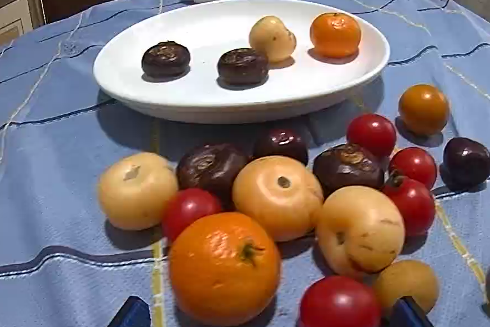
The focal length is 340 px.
Input: Treating the image as a 2D array with row 0 at the bottom, is the small orange at (223,260) in a lower-numbered row than the smaller dark fruit at (167,59)?
Output: yes
Input: Reading the photo left to right like a line of English text, do you come to the smaller dark fruit at (167,59) after or before the photo's centre?
Output: before
Input: If a gradient fades the image to black at its top edge, which of the small orange at (223,260) or the smaller dark fruit at (167,59) would be dimmed more?
Output: the smaller dark fruit
